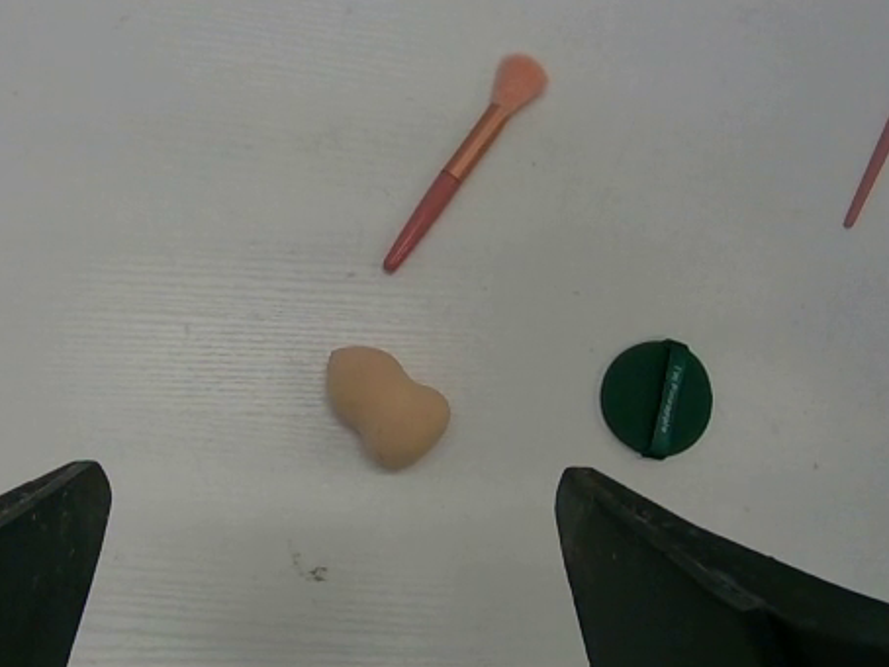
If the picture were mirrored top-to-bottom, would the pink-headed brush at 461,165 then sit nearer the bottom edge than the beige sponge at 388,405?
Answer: Yes.
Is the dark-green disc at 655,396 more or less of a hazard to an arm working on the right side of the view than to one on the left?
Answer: More.
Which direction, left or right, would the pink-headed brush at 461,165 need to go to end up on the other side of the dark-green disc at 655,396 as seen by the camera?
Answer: Right.
